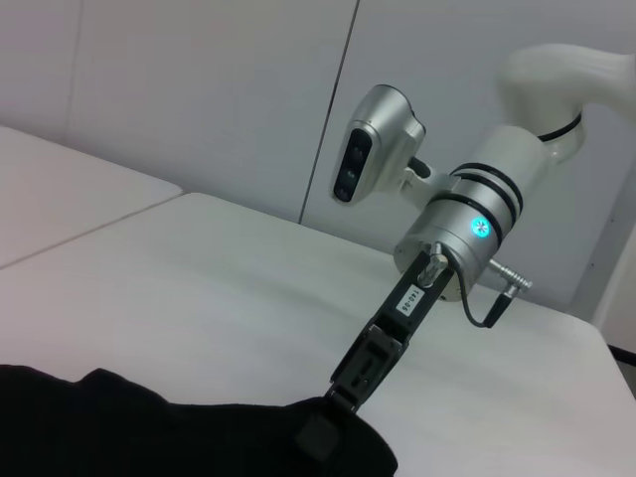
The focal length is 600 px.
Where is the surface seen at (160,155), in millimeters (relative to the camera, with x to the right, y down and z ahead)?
(-226, -130, 912)

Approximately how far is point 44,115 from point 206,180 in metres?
0.269

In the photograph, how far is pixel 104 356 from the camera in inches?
17.67

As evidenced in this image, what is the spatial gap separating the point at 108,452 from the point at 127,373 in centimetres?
9.3

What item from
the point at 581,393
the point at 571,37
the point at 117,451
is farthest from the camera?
the point at 571,37

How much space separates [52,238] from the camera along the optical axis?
610mm

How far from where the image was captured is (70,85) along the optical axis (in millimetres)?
908

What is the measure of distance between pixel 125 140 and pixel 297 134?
26.6cm

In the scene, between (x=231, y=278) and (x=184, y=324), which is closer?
(x=184, y=324)

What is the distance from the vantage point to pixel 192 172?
2.983ft

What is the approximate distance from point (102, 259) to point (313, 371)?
24.3 cm

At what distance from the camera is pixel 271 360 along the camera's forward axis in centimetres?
50.4

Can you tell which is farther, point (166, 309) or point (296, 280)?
point (296, 280)

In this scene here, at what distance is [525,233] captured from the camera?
0.827 meters

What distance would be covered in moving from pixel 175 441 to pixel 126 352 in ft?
0.381

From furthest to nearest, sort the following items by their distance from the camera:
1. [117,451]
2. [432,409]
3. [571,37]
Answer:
1. [571,37]
2. [432,409]
3. [117,451]

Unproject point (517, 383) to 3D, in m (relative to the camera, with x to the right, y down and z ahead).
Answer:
(0.197, 0.135, 0.585)

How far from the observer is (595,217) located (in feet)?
2.633

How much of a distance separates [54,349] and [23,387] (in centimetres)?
6.4

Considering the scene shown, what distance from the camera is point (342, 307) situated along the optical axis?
0.642 m

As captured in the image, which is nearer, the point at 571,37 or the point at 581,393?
the point at 581,393

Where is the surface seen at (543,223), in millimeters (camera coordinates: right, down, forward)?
(311, -26, 818)

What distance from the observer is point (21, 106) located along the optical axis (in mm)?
933
